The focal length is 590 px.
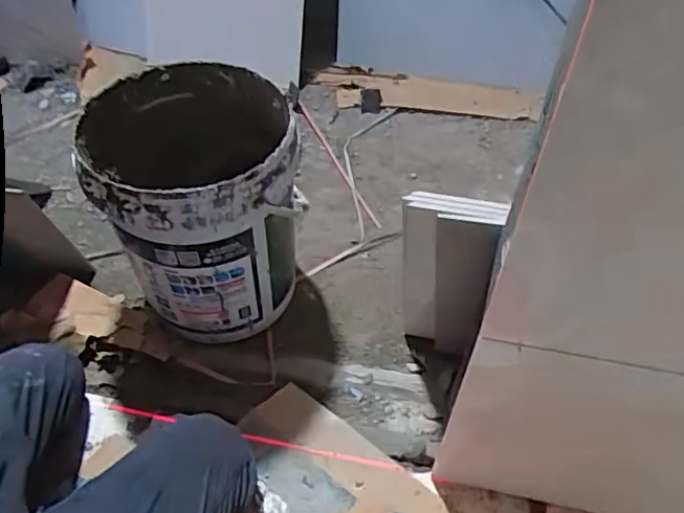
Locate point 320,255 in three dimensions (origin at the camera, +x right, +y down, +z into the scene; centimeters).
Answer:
(-4.2, -0.1, 111.4)

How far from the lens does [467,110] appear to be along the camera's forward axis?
132.3cm

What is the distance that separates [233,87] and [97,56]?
81.2cm

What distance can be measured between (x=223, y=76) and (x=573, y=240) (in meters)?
0.56

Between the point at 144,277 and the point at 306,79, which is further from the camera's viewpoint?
the point at 306,79

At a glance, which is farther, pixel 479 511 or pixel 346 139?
pixel 346 139

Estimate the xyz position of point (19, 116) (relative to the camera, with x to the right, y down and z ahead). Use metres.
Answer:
(-0.770, -0.334, 1.399)

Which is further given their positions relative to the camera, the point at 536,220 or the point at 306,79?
the point at 306,79

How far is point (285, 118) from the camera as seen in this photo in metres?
0.87

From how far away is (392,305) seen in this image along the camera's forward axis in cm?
103.4

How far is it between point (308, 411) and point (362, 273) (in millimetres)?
301

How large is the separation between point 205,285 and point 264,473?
0.28 metres

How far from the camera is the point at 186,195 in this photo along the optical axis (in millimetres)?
712

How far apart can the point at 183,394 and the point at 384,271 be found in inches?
16.15

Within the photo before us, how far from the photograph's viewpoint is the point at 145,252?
2.688 feet

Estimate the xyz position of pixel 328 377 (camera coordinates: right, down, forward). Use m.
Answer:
(-0.022, 0.193, 0.937)

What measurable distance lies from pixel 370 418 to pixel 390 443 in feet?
0.20

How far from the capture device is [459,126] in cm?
129.8

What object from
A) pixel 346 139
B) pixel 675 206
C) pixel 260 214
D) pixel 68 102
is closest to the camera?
pixel 675 206

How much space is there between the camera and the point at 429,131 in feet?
4.27

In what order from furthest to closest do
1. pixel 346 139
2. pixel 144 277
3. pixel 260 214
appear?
1. pixel 346 139
2. pixel 144 277
3. pixel 260 214

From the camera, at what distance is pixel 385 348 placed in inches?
39.35

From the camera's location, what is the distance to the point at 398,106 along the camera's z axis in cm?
134.0
